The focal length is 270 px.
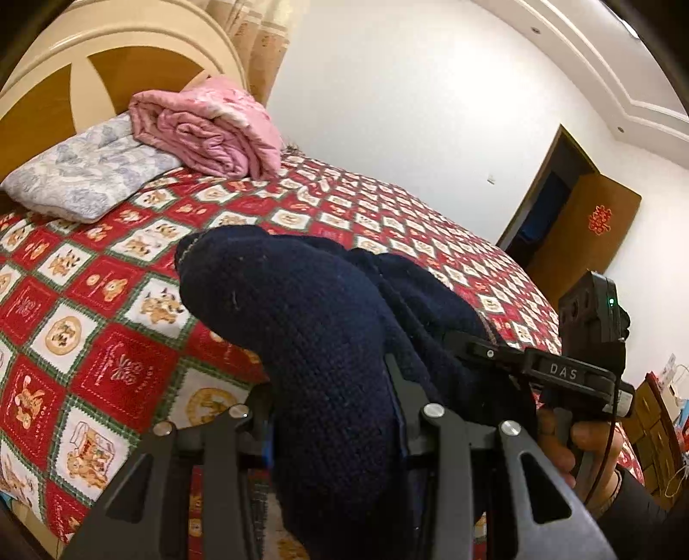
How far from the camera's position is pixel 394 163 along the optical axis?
198.4cm

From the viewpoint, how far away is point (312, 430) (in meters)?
0.07

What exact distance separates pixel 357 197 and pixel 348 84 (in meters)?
1.39

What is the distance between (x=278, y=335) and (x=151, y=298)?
0.850 ft

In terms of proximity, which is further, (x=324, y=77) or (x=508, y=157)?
(x=508, y=157)

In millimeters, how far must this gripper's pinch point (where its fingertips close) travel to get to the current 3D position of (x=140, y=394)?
190

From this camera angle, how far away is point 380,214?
2.854ft

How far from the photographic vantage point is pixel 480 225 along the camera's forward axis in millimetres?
2324

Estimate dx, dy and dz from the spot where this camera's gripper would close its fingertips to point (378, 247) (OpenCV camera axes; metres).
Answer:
(0.098, -0.145, 0.481)

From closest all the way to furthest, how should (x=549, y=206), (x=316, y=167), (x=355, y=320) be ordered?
(x=355, y=320), (x=316, y=167), (x=549, y=206)

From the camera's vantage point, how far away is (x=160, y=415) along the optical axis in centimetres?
17.3

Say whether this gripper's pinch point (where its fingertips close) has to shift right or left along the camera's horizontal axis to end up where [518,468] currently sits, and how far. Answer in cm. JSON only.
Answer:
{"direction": "right", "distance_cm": 5.1}

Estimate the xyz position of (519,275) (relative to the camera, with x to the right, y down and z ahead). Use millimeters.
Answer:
(946, -97, 1129)

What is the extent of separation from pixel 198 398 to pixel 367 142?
215.9 centimetres

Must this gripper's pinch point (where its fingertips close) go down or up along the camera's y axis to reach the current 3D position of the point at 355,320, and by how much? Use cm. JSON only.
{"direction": "up", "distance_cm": 2.5}

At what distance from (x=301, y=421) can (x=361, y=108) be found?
86.87 inches

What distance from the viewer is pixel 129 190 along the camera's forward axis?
0.38 m

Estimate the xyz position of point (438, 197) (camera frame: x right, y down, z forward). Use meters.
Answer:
(0.930, -0.888, 2.168)

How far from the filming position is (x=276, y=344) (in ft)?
0.30

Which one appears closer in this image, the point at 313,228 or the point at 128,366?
the point at 128,366

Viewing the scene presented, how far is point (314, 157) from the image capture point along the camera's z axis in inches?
76.07

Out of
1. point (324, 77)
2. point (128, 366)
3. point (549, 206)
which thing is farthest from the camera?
point (549, 206)

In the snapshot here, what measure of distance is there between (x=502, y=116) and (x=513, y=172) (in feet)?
1.86

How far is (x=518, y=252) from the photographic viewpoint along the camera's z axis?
3.67 metres

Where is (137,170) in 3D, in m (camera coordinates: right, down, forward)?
(-0.445, -0.276, 0.414)

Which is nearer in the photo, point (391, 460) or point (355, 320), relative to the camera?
point (391, 460)

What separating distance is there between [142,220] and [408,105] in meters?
2.12
